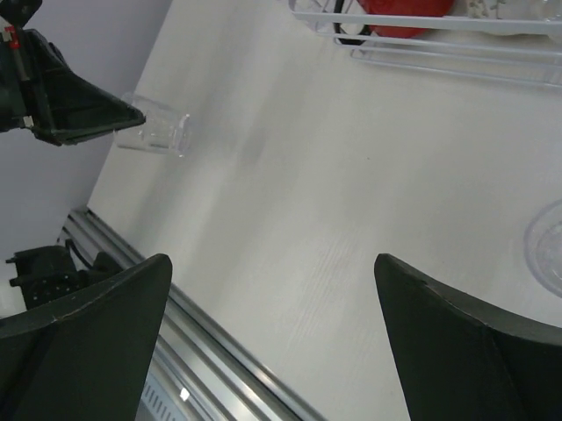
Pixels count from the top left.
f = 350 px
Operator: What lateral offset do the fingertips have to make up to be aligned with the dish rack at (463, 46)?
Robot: right: 0.176 m
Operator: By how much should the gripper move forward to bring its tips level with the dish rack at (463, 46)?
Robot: 0.245 m
